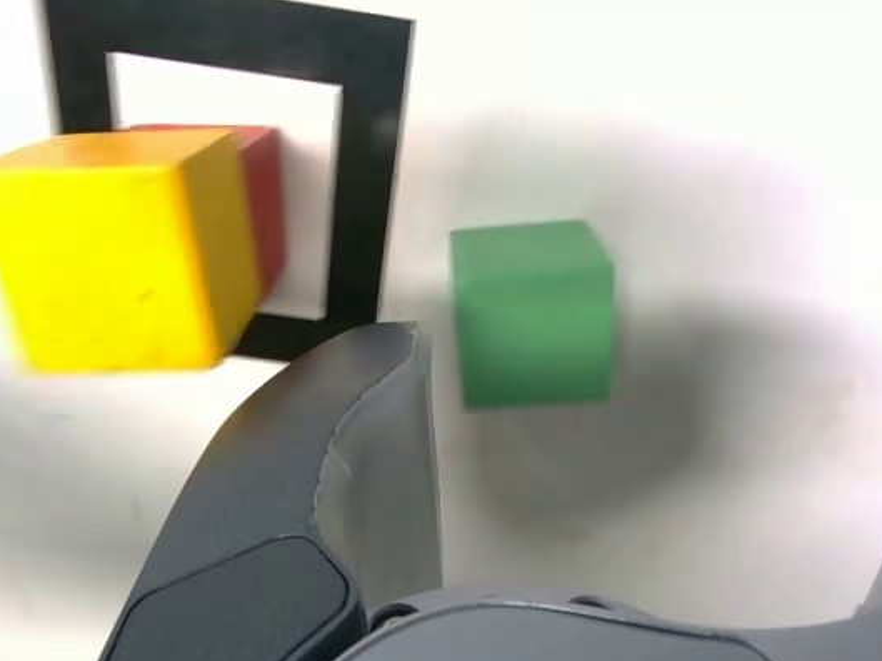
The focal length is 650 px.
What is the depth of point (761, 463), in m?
0.232
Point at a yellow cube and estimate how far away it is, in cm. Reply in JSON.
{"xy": [117, 232], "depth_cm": 11.5}
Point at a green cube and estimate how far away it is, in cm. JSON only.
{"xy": [536, 282], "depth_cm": 15.9}
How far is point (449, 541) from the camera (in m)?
0.256
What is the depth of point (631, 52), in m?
0.168
